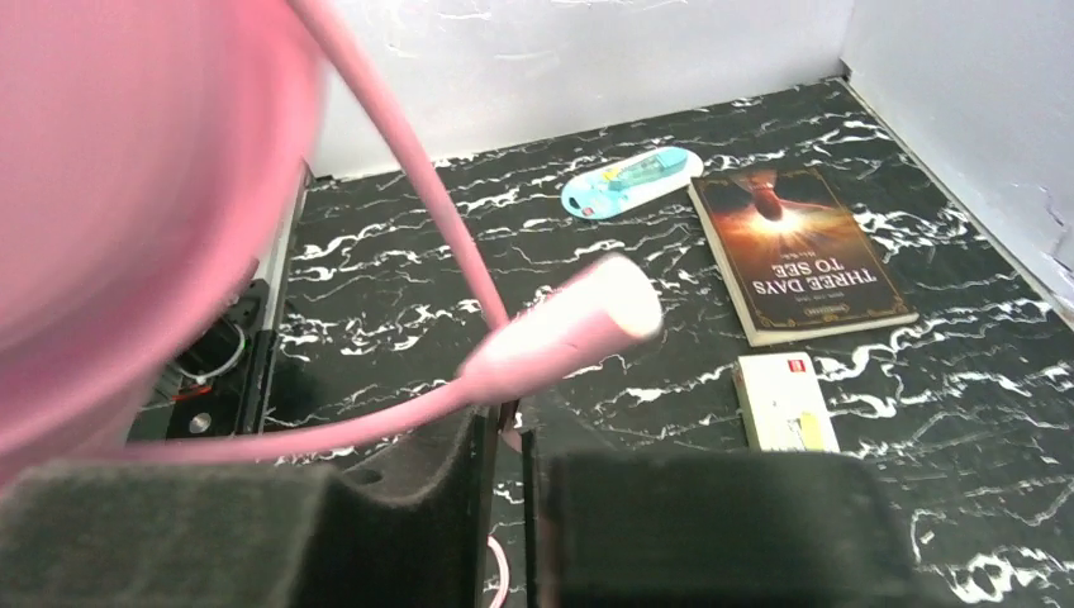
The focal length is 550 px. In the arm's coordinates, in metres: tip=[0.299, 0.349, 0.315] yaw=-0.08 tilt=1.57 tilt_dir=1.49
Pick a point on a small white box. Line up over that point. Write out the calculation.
Small white box: at (785, 403)
Where the gripper would land: below the picture
Error right in the picture ≈ 0.164 m
Error up in the picture ≈ 0.124 m
Picture right, in the arm's axes = (cos(yaw), sin(yaw)) = (cos(-0.08), sin(-0.08)) = (0.997, -0.080)
Picture up, in the arm's axes = (-sin(yaw), cos(yaw)) = (0.080, 0.997)
Move = error right × picture right + error up × picture up = 0.164 × (0.997, -0.080) + 0.124 × (0.080, 0.997) = (0.173, 0.111) m
Goal = tip + move = (0.299, 0.349) + (0.173, 0.111) = (0.472, 0.460) m
Length of the move = √(0.173² + 0.111²) = 0.206 m
Already lined up (within 0.02 m)? 0.206 ≥ 0.02, so no
